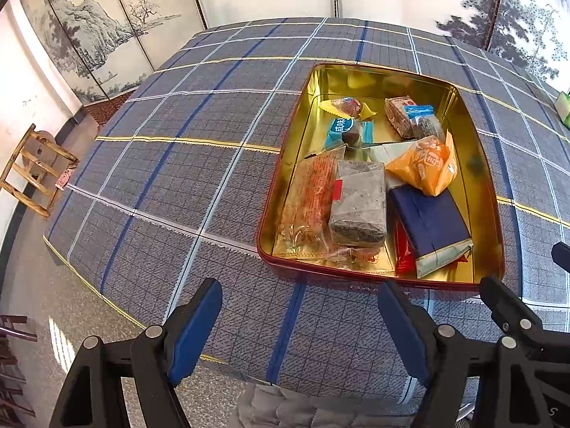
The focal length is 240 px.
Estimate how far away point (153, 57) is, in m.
0.875
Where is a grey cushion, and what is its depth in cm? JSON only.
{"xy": [313, 423], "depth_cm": 19.4}
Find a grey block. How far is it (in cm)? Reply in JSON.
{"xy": [359, 201], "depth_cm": 15.1}
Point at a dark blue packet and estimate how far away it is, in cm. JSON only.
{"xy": [429, 221], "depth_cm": 16.2}
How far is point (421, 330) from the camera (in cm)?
7.1
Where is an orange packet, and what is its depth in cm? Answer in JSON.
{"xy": [424, 164], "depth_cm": 15.3}
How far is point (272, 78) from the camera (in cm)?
32.0
